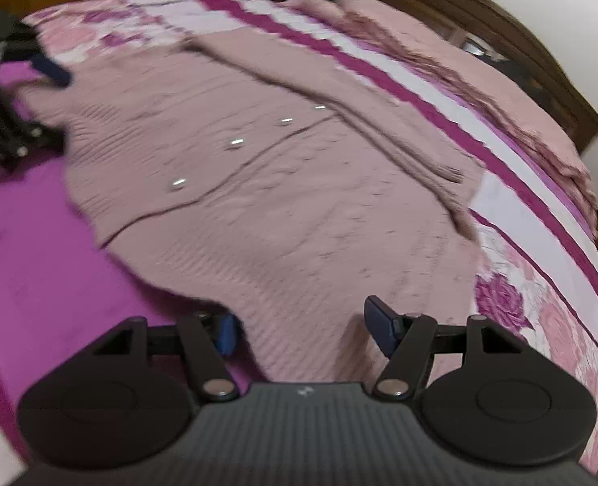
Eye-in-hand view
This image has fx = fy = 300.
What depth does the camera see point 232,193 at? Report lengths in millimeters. Close to 199 millimeters.
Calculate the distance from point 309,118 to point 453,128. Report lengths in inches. Somewhere around 17.5 inches.
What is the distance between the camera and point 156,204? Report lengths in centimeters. Around 17.0 centimeters.
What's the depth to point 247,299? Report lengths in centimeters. Somewhere near 14.5 centimeters.
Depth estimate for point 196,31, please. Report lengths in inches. 16.4 inches, roughly.
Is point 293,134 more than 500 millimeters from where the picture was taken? Nope.
